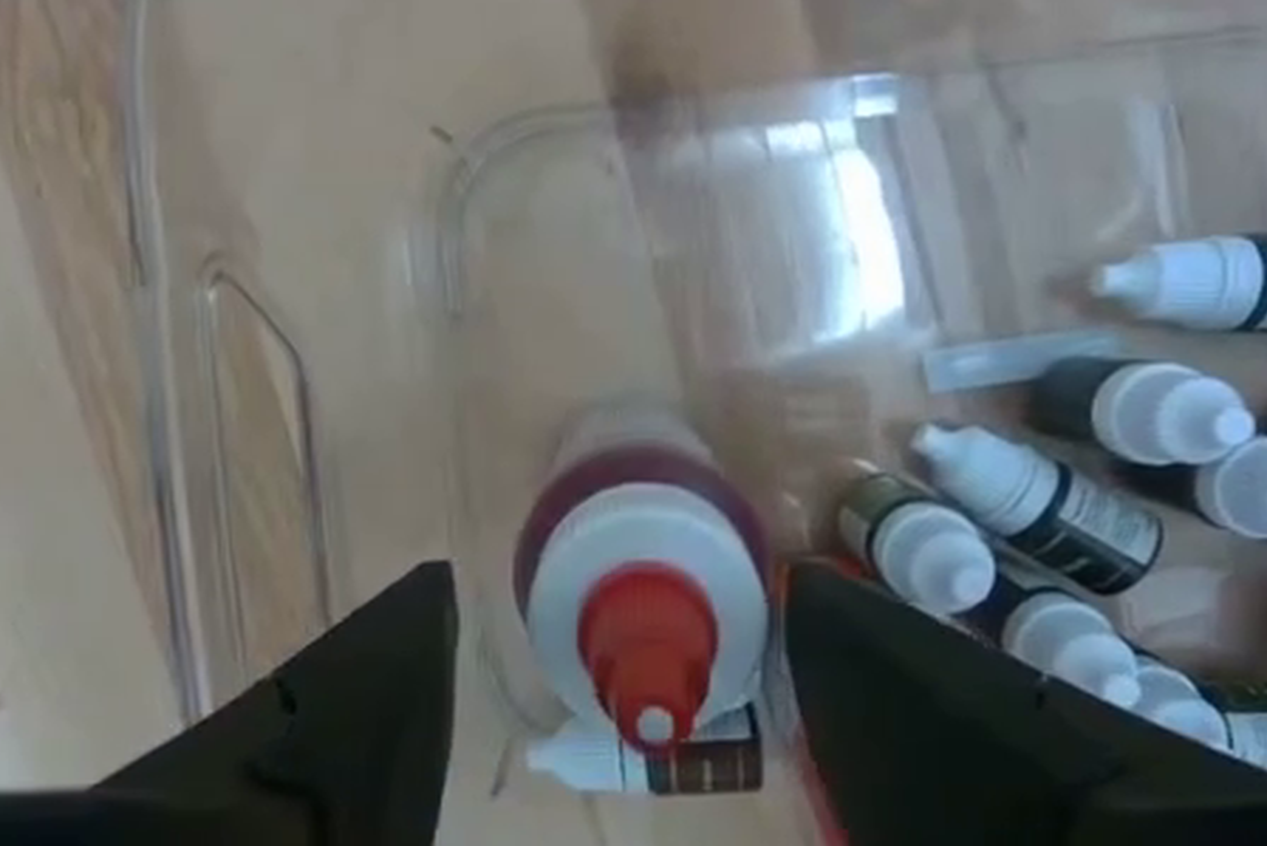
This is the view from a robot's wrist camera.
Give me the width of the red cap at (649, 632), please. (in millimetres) 14 millimetres
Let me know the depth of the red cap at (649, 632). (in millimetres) 93 millimetres
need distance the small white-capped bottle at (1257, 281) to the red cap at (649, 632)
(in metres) 0.147 metres
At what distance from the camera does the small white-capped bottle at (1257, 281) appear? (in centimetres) 16.4 centimetres
